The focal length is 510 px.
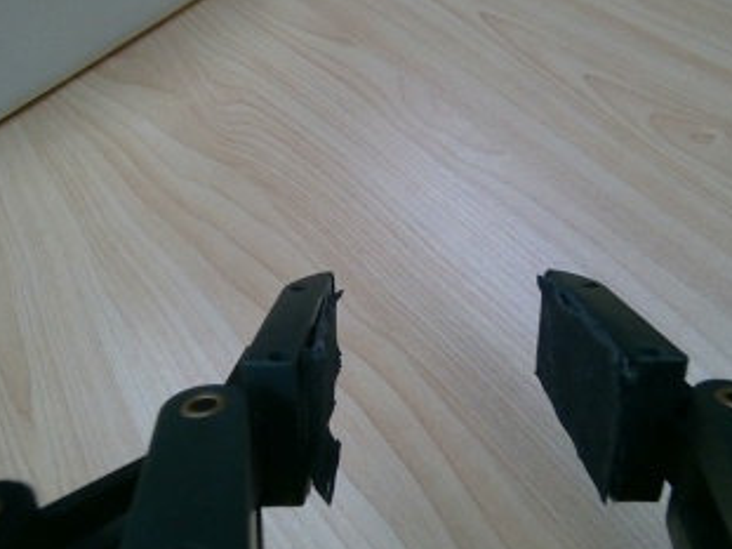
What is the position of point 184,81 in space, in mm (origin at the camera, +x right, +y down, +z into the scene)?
(-108, -116, 313)

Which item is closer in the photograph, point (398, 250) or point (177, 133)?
point (398, 250)

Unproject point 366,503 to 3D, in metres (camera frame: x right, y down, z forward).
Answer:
(0.000, 0.078, 0.175)

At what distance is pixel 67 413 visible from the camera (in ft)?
0.73

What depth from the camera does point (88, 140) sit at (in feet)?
1.00

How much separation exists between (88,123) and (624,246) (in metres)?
0.30

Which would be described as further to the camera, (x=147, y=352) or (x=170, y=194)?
(x=170, y=194)

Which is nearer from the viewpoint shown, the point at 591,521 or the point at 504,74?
the point at 591,521

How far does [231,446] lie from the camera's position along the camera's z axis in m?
0.06

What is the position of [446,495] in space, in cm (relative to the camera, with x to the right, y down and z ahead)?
(2.7, 7.4, 17.0)

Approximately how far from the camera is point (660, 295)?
0.18m

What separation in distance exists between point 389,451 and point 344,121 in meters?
0.17

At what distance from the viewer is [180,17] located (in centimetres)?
34.8

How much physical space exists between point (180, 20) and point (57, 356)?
23.5 centimetres

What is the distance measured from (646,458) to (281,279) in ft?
0.58

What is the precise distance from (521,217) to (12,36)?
305 mm

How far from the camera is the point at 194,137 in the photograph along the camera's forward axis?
0.939 ft

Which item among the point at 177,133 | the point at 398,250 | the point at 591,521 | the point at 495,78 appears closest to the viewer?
the point at 591,521

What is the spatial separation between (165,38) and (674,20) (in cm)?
30.0

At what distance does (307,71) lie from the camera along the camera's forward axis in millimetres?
291

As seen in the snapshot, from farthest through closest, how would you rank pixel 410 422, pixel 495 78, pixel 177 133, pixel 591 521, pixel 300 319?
pixel 177 133, pixel 495 78, pixel 410 422, pixel 591 521, pixel 300 319

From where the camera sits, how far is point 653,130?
220 mm

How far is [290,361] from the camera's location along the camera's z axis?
0.238 ft
